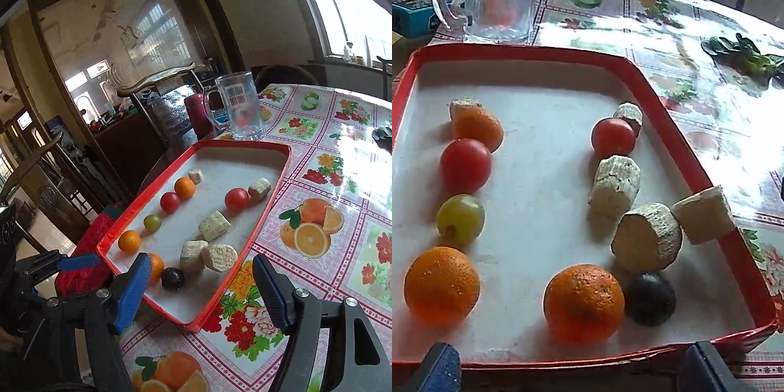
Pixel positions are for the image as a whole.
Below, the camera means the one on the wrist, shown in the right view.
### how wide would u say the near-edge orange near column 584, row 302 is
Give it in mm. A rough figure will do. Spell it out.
Thirty-six millimetres.

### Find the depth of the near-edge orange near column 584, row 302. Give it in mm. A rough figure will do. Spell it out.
One hundred sixty millimetres.

